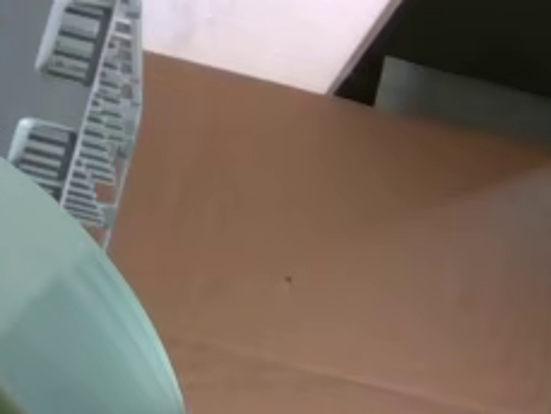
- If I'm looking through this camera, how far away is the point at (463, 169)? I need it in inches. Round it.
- 49 in
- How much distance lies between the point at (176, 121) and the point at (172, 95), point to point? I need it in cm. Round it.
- 4 cm
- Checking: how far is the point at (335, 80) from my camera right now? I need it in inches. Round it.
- 47 in
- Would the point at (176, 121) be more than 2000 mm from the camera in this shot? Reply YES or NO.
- NO
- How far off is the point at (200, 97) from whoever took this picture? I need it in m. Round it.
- 1.19 m
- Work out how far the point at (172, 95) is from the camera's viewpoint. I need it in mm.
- 1186 mm
